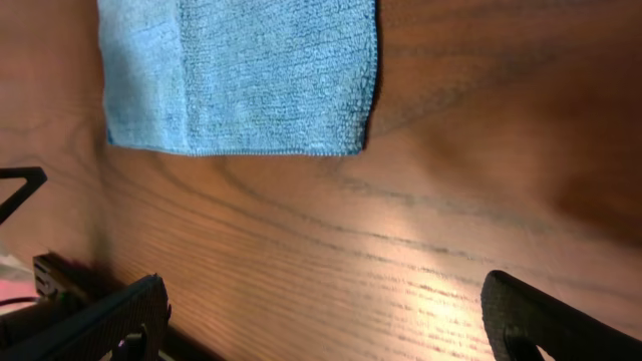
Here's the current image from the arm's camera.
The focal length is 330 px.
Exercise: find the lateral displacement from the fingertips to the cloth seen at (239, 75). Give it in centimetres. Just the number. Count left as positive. 5.2
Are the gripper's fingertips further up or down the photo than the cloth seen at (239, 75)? down
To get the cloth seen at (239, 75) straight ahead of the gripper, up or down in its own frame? up
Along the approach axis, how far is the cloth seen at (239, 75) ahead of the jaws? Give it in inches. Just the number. 5.7
